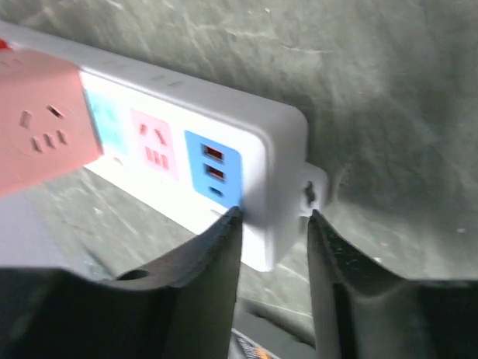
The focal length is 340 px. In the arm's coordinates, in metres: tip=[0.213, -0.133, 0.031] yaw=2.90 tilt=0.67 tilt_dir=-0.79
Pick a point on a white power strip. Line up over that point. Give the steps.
White power strip: pixel (205, 143)
Going straight down, the gripper lands at: (276, 213)
Offset right in the image ≈ -0.030 m
Offset up in the image ≈ 0.030 m
Image right, in the arm's axes = (cos(yaw), sin(yaw)) = (cos(2.90), sin(2.90)) = (-0.971, 0.239)
Image up, in the arm's axes = (-sin(yaw), cos(yaw)) = (-0.239, -0.971)
Move = offset right · image right + offset up · image up = -0.030 · (-0.971, 0.239) + 0.030 · (-0.239, -0.971) = (0.022, -0.036) m
Goal = tip + move = (0.213, -0.133) + (0.022, -0.036) = (0.235, -0.169) m
Distance to move = √(0.022² + (-0.036)²) = 0.042 m
Lined up to begin with (within 0.02 m)? 0.042 ≥ 0.02, so no
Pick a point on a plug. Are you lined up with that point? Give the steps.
Plug: pixel (29, 141)
Going straight down, the gripper lands at: (276, 213)
Offset right in the image ≈ -0.123 m
Offset up in the image ≈ 0.019 m
Image right, in the arm's axes = (cos(yaw), sin(yaw)) = (cos(2.90), sin(2.90)) = (-0.971, 0.239)
Image up, in the arm's axes = (-sin(yaw), cos(yaw)) = (-0.239, -0.971)
Move = offset right · image right + offset up · image up = -0.123 · (-0.971, 0.239) + 0.019 · (-0.239, -0.971) = (0.115, -0.048) m
Goal = tip + move = (0.213, -0.133) + (0.115, -0.048) = (0.328, -0.181) m
Distance to move = √(0.115² + (-0.048)²) = 0.125 m
Lined up (within 0.02 m)? 0.125 ≥ 0.02, so no
